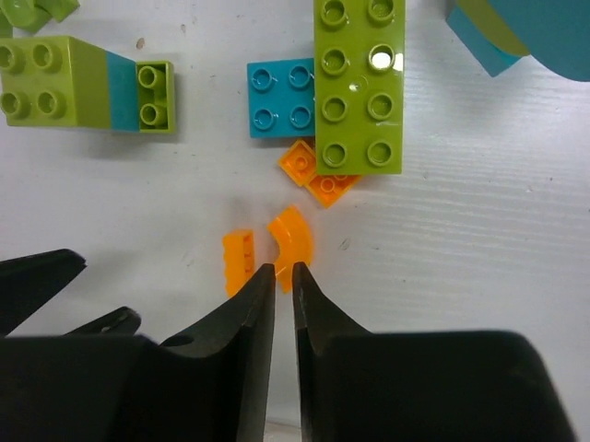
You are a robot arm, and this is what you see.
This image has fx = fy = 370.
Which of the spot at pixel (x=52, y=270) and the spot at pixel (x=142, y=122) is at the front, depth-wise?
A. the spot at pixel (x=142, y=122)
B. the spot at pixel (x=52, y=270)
B
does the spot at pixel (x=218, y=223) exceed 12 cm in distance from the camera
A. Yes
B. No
A
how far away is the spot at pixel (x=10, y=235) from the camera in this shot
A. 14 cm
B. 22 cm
B
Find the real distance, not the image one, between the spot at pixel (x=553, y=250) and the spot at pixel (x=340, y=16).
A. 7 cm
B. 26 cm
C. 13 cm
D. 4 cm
C
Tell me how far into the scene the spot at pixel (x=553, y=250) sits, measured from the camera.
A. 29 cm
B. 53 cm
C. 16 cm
C
